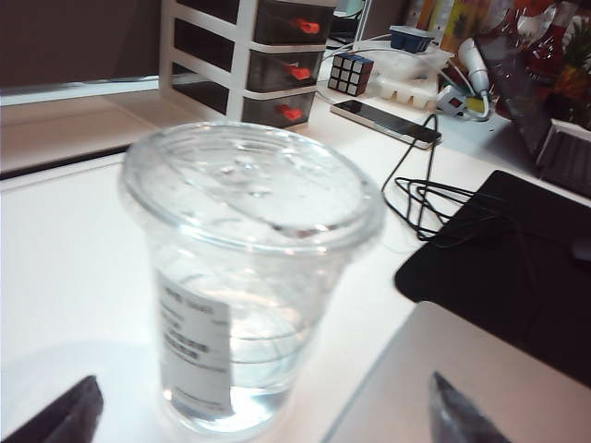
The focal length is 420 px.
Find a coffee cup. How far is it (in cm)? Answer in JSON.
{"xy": [242, 278], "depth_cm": 12.6}
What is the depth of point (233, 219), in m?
0.123
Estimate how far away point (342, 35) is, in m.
0.977
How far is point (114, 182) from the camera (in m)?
0.355
